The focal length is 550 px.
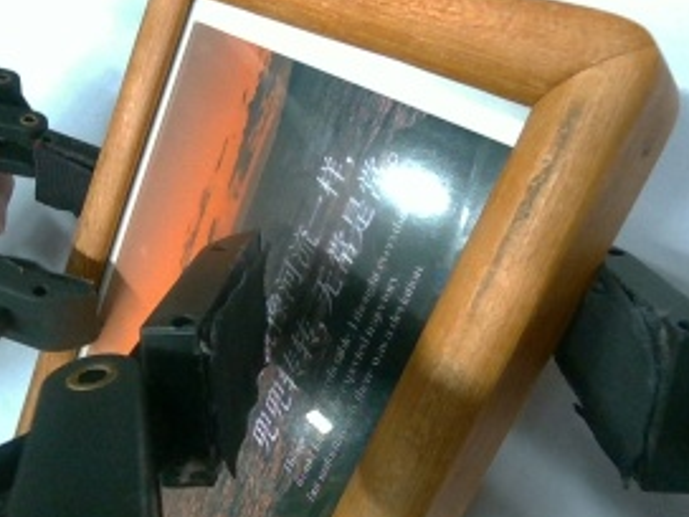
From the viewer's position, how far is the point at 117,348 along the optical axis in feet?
0.463

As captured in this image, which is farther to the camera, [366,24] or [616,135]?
[366,24]

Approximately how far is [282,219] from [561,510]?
0.264 ft

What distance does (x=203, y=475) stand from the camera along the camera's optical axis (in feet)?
0.230

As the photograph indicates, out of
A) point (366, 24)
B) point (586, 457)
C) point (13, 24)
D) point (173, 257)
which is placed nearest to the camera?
point (366, 24)

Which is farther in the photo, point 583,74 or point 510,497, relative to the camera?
point 510,497

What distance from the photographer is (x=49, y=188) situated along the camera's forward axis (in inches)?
6.72

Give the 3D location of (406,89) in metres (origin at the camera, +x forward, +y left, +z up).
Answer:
(0.084, -0.010, 0.026)

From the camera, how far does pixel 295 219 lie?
0.097 metres

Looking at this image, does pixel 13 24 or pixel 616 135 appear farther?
pixel 13 24

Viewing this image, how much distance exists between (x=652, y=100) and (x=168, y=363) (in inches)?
2.58

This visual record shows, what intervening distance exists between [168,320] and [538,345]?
49 mm

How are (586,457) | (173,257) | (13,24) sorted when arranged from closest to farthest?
(586,457) → (173,257) → (13,24)

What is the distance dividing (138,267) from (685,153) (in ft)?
0.424

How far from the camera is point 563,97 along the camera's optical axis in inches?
2.61

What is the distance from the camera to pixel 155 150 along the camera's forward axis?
0.454 ft

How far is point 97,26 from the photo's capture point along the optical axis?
0.271 metres

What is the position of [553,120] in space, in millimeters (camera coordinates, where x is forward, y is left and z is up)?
(67, -26, 17)

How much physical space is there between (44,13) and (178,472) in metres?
0.324

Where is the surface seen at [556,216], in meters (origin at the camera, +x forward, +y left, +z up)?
(0.066, -0.026, 0.005)

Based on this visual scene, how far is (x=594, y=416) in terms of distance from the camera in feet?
0.253

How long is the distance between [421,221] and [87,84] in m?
0.234

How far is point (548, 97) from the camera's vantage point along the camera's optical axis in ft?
0.224
